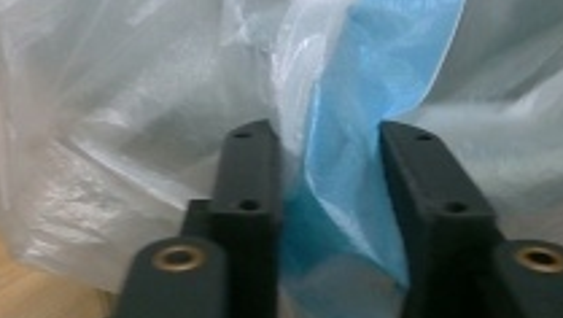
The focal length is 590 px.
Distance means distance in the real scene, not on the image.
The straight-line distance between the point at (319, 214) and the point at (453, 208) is 2.5 cm.
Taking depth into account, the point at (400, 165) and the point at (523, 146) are 4.0 cm apart.
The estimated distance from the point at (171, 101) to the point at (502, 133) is 7.0 cm.
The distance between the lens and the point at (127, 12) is 13.2 cm.
